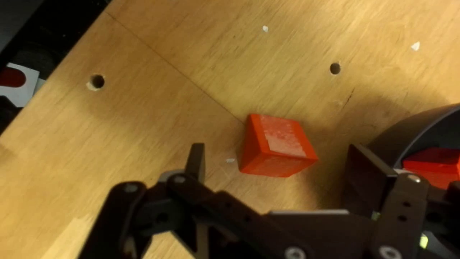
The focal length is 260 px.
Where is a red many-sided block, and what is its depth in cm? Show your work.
Location: (278, 152)
Endpoints: (244, 142), (315, 154)
Apparent size = √((315 - 244)² + (154 - 142)²) = 72 px
True size ≈ 5.0 cm
Distance = focal length × true size / apparent size = 260 × 5.0 / 72 = 18.1 cm
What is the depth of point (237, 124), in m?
0.197
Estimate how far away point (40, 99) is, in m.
0.170
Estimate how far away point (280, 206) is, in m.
0.211
